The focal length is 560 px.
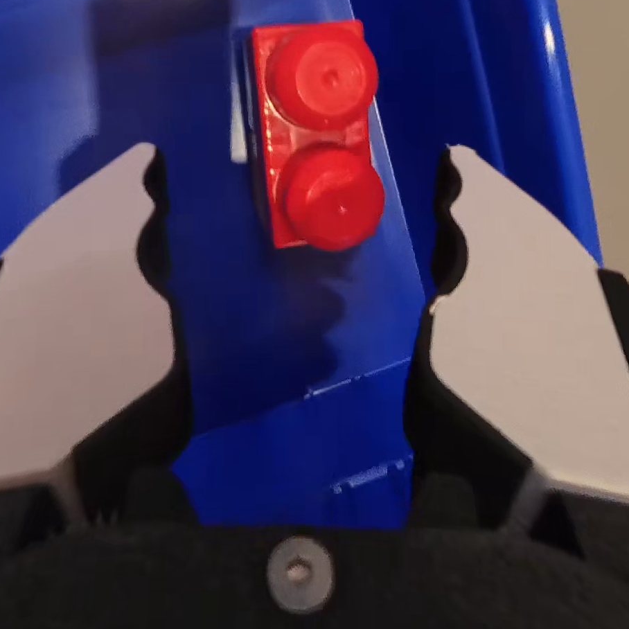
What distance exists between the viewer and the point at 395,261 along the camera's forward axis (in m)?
0.23

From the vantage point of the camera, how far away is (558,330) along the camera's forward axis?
0.269 ft

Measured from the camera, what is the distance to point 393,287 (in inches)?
9.44

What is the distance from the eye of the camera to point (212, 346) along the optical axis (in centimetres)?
23.4

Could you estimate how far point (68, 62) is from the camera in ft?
0.59

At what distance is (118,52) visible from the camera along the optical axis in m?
0.18

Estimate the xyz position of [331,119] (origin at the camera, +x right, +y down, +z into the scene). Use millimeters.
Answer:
(5, -54, 144)

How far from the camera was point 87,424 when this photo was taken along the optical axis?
0.07m

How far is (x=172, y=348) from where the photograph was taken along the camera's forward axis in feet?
0.25

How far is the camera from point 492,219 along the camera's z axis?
0.10m
